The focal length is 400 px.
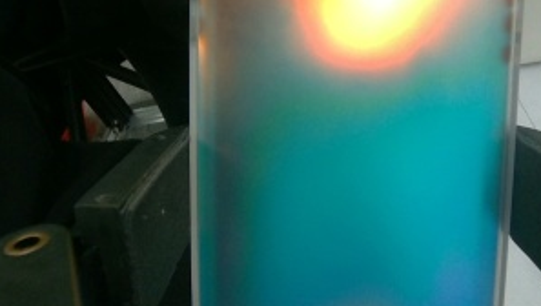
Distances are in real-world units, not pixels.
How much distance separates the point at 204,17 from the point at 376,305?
0.07 meters

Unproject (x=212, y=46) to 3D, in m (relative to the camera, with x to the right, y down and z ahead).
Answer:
(-0.011, -0.021, 0.078)

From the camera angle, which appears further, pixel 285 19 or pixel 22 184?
pixel 22 184

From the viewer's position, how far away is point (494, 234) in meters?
0.08

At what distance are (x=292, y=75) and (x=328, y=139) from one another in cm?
1.4

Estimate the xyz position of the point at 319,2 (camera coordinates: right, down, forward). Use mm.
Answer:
(9, -29, 73)

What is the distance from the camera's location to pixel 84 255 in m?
0.07

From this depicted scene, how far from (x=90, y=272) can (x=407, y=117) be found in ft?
0.20

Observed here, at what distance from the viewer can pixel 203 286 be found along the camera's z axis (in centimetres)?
8.5

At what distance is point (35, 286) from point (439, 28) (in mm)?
77

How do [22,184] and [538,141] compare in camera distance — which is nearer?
[538,141]

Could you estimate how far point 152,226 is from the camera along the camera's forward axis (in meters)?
0.07

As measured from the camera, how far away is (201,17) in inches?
3.07

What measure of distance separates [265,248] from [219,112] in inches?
1.13

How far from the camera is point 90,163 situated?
402 millimetres

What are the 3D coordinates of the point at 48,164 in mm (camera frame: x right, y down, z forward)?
(-197, 10, 376)

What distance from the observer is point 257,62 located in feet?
0.25

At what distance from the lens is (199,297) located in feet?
0.28

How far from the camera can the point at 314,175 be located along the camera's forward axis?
0.253 ft

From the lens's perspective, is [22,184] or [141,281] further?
[22,184]

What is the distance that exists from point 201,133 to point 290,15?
0.03 metres
